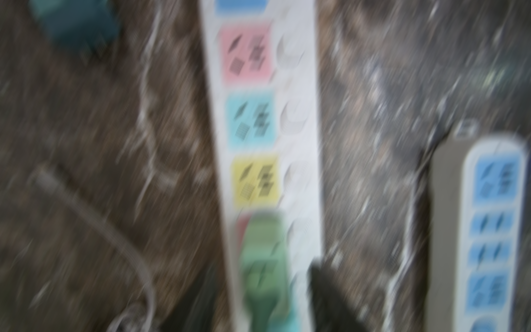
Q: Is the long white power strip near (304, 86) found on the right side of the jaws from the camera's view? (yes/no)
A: yes
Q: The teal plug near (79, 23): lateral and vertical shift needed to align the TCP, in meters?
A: left by 0.128; up by 0.113
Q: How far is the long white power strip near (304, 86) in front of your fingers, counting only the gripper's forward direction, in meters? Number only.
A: 0.078
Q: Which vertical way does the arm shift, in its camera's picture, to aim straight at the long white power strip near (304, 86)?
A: up
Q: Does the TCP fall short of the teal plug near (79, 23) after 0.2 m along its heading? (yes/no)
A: no
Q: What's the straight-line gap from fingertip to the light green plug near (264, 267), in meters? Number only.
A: 0.007
